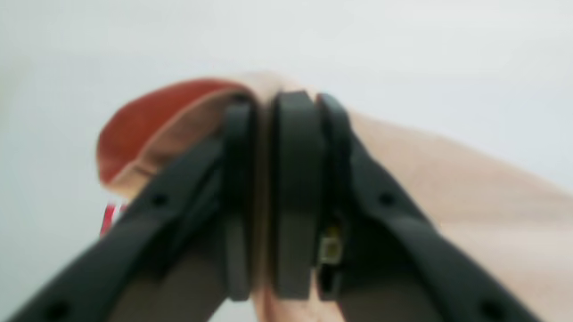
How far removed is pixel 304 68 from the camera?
0.699 m

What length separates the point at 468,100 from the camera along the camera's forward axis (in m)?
0.694

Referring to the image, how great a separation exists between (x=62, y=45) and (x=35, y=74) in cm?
5.5

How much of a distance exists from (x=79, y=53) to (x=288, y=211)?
0.679m

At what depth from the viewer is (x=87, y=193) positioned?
54.5cm

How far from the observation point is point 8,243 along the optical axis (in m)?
0.496

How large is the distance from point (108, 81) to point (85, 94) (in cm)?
3.9

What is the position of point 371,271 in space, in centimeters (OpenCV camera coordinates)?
(1.5, 2.0, 8.7)

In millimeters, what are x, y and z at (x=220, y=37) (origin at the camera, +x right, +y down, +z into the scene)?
(-92, -171, 667)

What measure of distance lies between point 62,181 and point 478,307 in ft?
1.849

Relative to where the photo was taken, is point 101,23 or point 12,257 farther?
point 101,23

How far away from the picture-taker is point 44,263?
486mm

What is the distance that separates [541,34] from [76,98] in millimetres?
627

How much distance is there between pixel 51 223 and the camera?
51.5 centimetres

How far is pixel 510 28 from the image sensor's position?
64.3 centimetres

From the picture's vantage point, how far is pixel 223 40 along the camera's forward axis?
0.672 m

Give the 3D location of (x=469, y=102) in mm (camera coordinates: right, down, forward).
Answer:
(260, -83, 692)

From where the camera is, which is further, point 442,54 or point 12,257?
point 442,54

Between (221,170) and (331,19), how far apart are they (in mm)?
583

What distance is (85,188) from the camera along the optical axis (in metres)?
0.550
